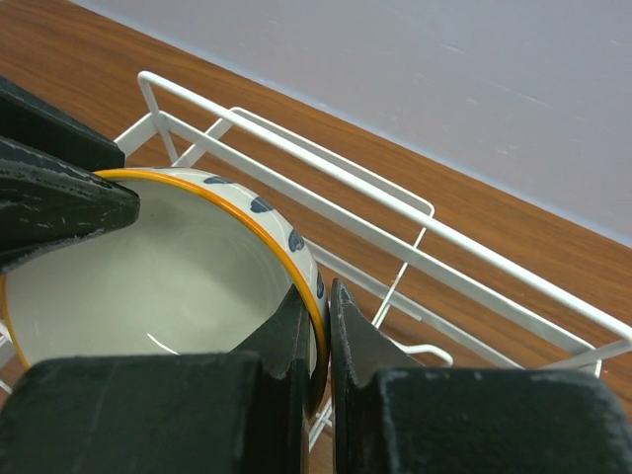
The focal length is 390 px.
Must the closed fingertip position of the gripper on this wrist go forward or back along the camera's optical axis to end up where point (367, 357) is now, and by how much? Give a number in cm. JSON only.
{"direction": "back", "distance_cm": 7.3}

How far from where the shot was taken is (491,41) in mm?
267

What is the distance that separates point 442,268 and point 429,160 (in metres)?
0.201

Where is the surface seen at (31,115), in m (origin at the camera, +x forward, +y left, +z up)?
(0.097, 0.074, 0.032)

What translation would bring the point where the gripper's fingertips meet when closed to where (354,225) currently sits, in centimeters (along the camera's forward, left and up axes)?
(5.1, -1.7, 2.7)

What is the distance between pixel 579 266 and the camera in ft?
1.039

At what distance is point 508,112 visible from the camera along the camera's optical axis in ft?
0.978

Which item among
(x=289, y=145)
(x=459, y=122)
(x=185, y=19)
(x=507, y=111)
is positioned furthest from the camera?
(x=185, y=19)

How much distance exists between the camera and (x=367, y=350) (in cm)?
8.2

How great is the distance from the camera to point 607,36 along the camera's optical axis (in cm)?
23.2

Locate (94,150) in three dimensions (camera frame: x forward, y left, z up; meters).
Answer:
(0.116, 0.069, 0.028)

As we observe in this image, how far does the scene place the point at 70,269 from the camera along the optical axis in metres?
0.139

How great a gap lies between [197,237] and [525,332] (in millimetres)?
251

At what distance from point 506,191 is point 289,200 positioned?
0.194 meters

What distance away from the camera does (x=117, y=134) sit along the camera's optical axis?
13.83 inches

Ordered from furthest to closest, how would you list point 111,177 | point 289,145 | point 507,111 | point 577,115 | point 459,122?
point 459,122, point 507,111, point 577,115, point 289,145, point 111,177

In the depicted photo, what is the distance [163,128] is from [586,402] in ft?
0.786

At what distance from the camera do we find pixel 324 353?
110mm

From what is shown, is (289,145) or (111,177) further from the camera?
(289,145)

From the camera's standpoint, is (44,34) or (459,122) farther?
(44,34)

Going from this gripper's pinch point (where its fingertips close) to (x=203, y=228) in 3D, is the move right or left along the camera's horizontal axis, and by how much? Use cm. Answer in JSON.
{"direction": "left", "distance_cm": 4.3}

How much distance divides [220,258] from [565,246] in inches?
11.80

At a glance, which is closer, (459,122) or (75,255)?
(75,255)

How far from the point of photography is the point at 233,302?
15.8 cm

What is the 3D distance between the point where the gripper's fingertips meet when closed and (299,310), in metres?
0.040

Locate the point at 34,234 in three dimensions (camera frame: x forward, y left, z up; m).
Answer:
(0.102, 0.077, 0.002)

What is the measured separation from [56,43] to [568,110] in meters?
0.488
